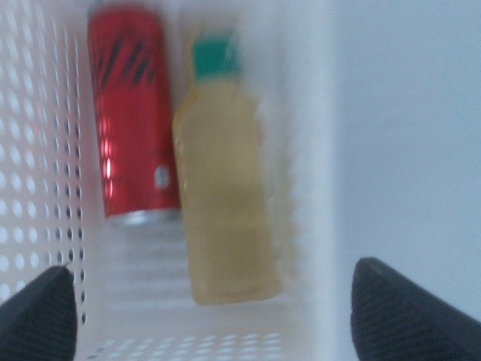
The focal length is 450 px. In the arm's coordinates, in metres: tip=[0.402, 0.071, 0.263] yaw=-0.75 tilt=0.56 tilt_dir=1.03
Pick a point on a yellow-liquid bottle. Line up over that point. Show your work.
Yellow-liquid bottle: at (225, 201)
Spot straight below the gripper: (244, 270)
Offset right in the picture ≈ -0.008 m
Offset up in the picture ≈ 0.041 m
Picture right, in the arm's axes = (cos(yaw), sin(yaw)) = (cos(-0.75), sin(-0.75)) = (0.732, -0.682)
Picture up, in the arm's axes = (-sin(yaw), cos(yaw)) = (0.682, 0.732)
Move = offset right × picture right + offset up × picture up = -0.008 × (0.732, -0.682) + 0.041 × (0.682, 0.732) = (0.022, 0.035) m
Target = tip + move = (0.402, 0.071) + (0.022, 0.035) = (0.424, 0.106) m
Length of the move = √(0.022² + 0.035²) = 0.041 m
Lined up to begin with (within 0.02 m)? 0.041 ≥ 0.02, so no
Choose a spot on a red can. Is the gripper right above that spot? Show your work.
Red can: at (131, 119)
Spot straight below the gripper: (244, 270)
Offset right in the picture ≈ -0.064 m
Offset up in the picture ≈ 0.097 m
Picture right, in the arm's axes = (cos(yaw), sin(yaw)) = (cos(-0.75), sin(-0.75)) = (0.732, -0.682)
Picture up, in the arm's axes = (-sin(yaw), cos(yaw)) = (0.682, 0.732)
Move = offset right × picture right + offset up × picture up = -0.064 × (0.732, -0.682) + 0.097 × (0.682, 0.732) = (0.019, 0.115) m
Target = tip + move = (0.402, 0.071) + (0.019, 0.115) = (0.421, 0.186) m
Length of the move = √(0.019² + 0.115²) = 0.117 m
Lined up (within 0.02 m)? 0.117 ≥ 0.02, so no
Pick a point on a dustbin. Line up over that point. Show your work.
Dustbin: at (27, 150)
Spot straight below the gripper: (244, 270)
Offset right in the picture ≈ -0.127 m
Offset up in the picture ≈ 0.078 m
Picture right, in the arm's axes = (cos(yaw), sin(yaw)) = (cos(-0.75), sin(-0.75)) = (0.732, -0.682)
Picture up, in the arm's axes = (-sin(yaw), cos(yaw)) = (0.682, 0.732)
Move = offset right × picture right + offset up × picture up = -0.127 × (0.732, -0.682) + 0.078 × (0.682, 0.732) = (-0.040, 0.144) m
Target = tip + move = (0.402, 0.071) + (-0.040, 0.144) = (0.362, 0.215) m
Length of the move = √((-0.040)² + 0.144²) = 0.149 m
Lined up to begin with (within 0.02 m)? 0.149 ≥ 0.02, so no
